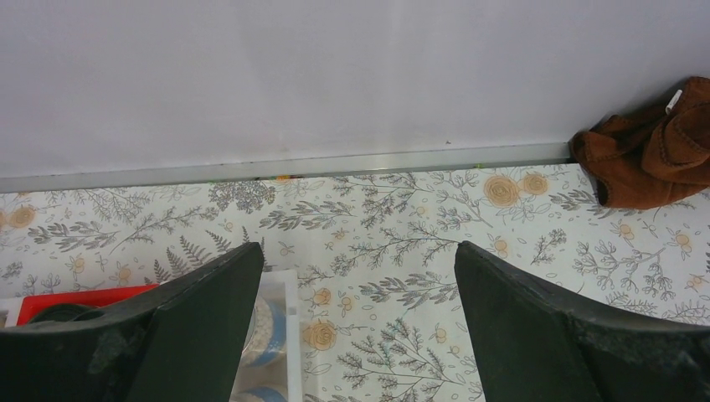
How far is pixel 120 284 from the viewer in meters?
0.397

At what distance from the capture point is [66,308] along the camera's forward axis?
284 millimetres

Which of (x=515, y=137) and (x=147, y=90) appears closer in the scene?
(x=147, y=90)

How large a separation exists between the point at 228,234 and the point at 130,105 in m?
0.163

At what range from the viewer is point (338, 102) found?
1.186ft

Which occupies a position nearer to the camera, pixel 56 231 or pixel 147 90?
pixel 147 90

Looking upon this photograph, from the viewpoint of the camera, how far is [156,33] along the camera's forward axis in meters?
0.273

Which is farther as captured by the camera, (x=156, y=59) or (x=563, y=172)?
(x=563, y=172)

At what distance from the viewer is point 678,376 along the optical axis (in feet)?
0.160

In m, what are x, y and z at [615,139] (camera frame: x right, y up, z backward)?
(0.294, 0.075, -0.410)

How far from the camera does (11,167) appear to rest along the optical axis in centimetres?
44.4

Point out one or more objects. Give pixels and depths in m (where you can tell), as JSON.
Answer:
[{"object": "clear bin", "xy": [290, 336]}, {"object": "brown cloth", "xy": [653, 142], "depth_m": 0.354}]

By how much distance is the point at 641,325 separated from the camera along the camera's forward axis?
60mm

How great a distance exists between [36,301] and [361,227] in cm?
30.6

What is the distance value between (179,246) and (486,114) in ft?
1.224

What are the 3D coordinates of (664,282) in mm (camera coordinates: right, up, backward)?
(318, -80, -372)

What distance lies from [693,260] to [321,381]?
409mm

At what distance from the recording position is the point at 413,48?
0.301m
